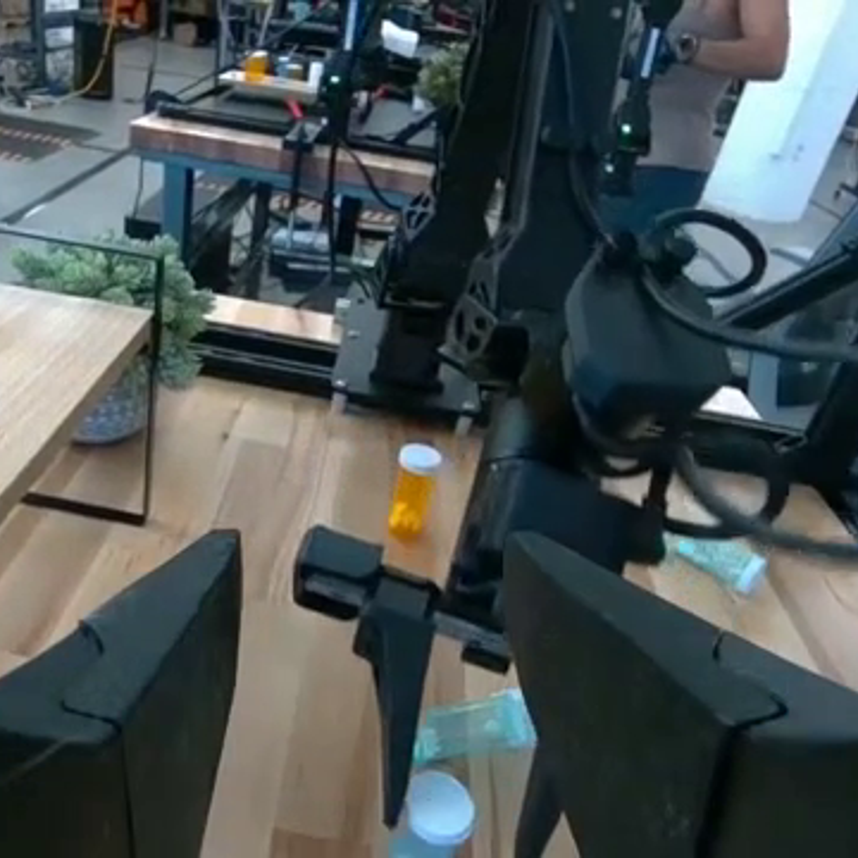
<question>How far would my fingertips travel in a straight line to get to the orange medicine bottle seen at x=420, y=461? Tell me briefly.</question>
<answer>Roughly 39.0 centimetres.</answer>
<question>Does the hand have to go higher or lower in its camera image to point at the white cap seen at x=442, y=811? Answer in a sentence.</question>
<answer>That's a move down.</answer>
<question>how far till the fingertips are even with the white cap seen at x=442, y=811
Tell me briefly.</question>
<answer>12.3 centimetres ahead.</answer>
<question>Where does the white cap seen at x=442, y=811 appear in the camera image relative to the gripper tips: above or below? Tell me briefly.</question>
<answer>In the camera image, the white cap seen at x=442, y=811 is below the gripper tips.</answer>
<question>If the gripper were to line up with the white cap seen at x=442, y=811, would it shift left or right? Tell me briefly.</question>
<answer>Right, judging by the image.</answer>
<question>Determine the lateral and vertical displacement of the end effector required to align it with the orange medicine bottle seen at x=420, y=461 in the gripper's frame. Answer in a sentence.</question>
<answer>The gripper should go 5.5 centimetres to the right and 12.9 centimetres down.</answer>
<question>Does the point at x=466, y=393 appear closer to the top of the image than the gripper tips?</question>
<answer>Yes.</answer>
